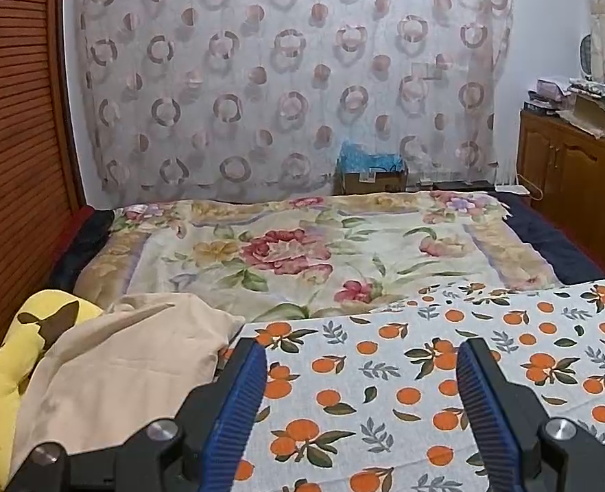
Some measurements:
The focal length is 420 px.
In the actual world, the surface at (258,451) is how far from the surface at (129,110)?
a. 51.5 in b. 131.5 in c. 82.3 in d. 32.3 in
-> c. 82.3 in
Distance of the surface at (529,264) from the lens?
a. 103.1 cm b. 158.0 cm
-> a. 103.1 cm
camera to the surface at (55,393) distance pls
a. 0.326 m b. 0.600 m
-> a. 0.326 m
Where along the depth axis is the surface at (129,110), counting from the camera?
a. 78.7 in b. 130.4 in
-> a. 78.7 in
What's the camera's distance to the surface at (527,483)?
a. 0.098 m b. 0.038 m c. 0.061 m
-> c. 0.061 m
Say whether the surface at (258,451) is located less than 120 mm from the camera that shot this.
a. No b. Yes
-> a. No
